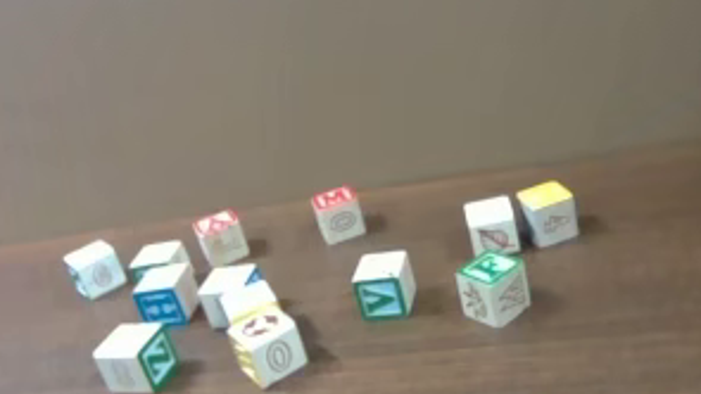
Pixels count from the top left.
Which is farther from the spot the photo was taken from, the green-faced cube near (493, 286) or point (276, 8)? Tell me briefly.
Answer:
That's point (276, 8).
Of point (438, 309) and point (120, 162), which is a longer way from the camera? Tell me briefly.
Answer:
Point (120, 162) is further.
Which one is more distant from the lens: point (428, 174) or point (478, 302)? Tell me briefly.
Answer:
Point (428, 174) is further.
What depth would a depth sensor at the camera report for point (557, 93), in cm? A rough figure will do. Tell me briefly.
Answer:
Around 59 cm.
